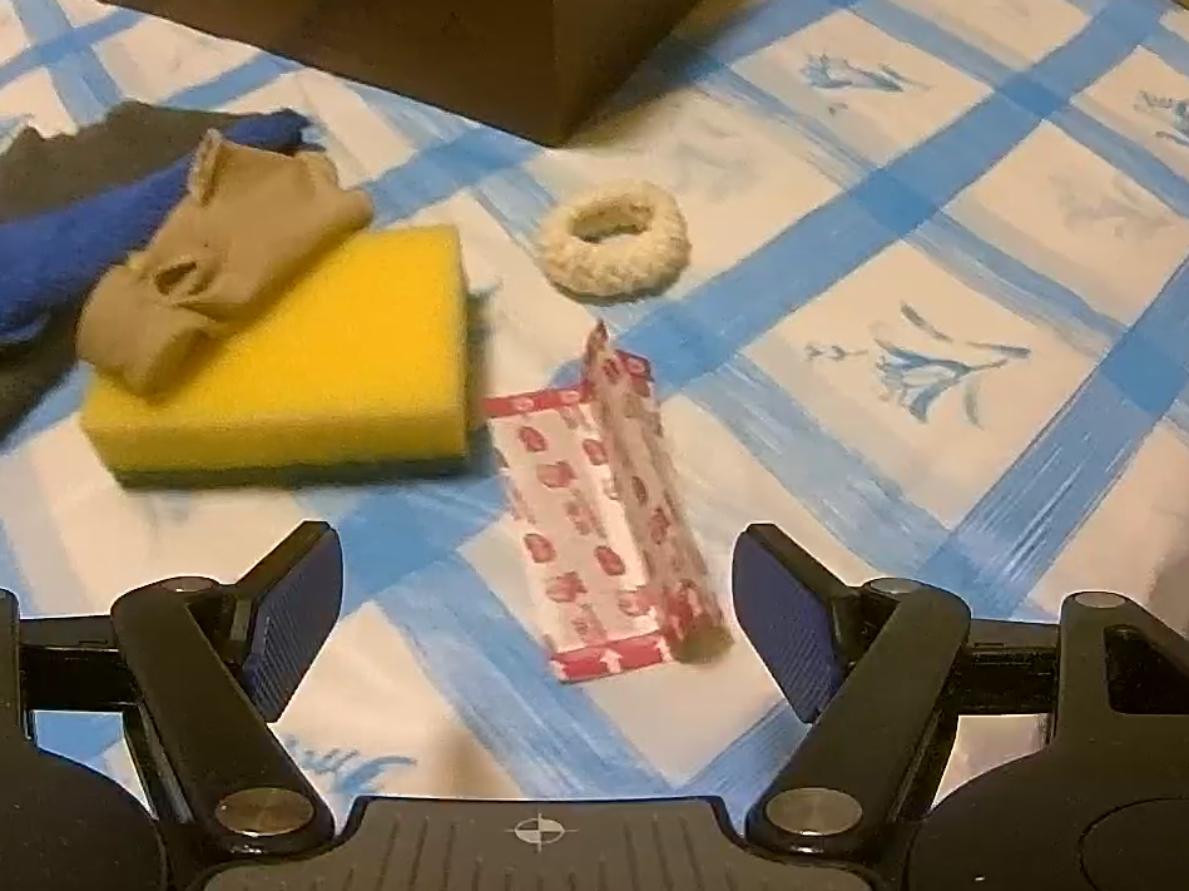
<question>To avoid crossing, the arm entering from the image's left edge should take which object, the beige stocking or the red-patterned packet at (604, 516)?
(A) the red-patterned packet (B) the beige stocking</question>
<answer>(B) the beige stocking</answer>
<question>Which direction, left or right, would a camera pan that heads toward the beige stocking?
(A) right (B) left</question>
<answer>(B) left</answer>
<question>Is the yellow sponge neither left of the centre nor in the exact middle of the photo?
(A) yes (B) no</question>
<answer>(B) no</answer>
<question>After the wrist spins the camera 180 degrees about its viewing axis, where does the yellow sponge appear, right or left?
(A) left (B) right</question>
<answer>(B) right</answer>
